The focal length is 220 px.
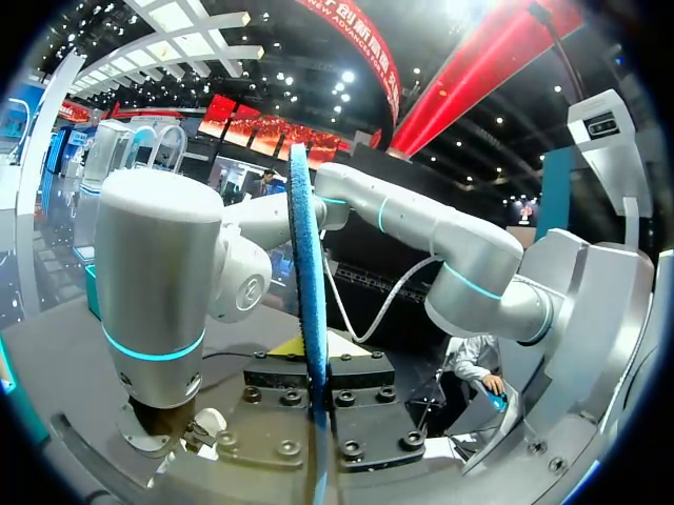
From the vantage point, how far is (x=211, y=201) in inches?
5.02

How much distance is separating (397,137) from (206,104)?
6.271m

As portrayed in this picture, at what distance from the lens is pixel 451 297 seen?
290mm

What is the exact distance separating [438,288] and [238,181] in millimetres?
6617

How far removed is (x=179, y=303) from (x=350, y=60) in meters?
5.552

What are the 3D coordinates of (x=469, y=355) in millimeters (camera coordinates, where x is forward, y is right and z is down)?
(1057, 868, 642)

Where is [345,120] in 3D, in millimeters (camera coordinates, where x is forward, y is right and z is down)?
(5987, 554, -3990)

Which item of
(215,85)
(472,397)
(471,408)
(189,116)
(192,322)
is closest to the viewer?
(192,322)

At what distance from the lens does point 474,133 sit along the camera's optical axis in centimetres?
427.3

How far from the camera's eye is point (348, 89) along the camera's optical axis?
4.619 m

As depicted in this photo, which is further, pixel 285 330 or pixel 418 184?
pixel 418 184

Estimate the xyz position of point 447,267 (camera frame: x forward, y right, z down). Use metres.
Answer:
(0.311, 0.185, 0.027)

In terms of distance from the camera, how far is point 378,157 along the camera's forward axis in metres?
2.189

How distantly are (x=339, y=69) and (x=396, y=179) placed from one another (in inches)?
155.97

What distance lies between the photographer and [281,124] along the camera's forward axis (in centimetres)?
609.4

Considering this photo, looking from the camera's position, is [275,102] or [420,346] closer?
[420,346]

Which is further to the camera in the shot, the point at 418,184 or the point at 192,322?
the point at 418,184

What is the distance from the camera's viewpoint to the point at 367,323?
2444 millimetres

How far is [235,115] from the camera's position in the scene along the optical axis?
5.851m

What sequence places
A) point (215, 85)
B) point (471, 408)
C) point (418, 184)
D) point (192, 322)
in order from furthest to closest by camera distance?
point (215, 85)
point (418, 184)
point (471, 408)
point (192, 322)

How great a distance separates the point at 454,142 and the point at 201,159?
747.4 cm

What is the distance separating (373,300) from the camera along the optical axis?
238.2 cm

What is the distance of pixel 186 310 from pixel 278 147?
702.7 centimetres
